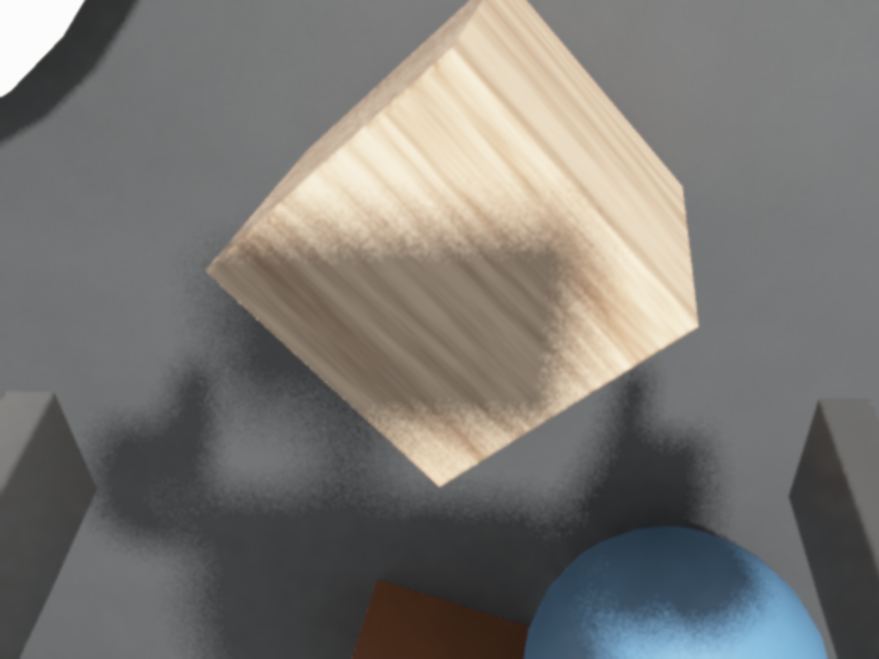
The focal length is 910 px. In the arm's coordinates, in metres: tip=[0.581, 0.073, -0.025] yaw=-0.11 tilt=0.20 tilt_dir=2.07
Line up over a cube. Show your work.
Cube: at (471, 243)
Spot straight below the gripper: (470, 328)
Gap right in the image ~ 0.001 m
Gap up in the image ~ 0.016 m
Image right, in the arm's axes = (cos(yaw), sin(yaw)) = (cos(-0.11), sin(-0.11)) = (0.994, -0.110)
Image up, in the arm's axes = (-sin(yaw), cos(yaw)) = (0.110, 0.994)
Move = gap right * image right + gap up * image up = 0.001 * (0.994, -0.110) + 0.016 * (0.110, 0.994) = (0.003, 0.016) m
Goal = tip + move = (0.581, 0.073) + (0.003, 0.016) = (0.584, 0.089) m
Distance to move = sqrt(0.003**2 + 0.016**2) = 0.016 m
Lined up to begin with (within 0.02 m)? 0.016 < 0.02, so yes
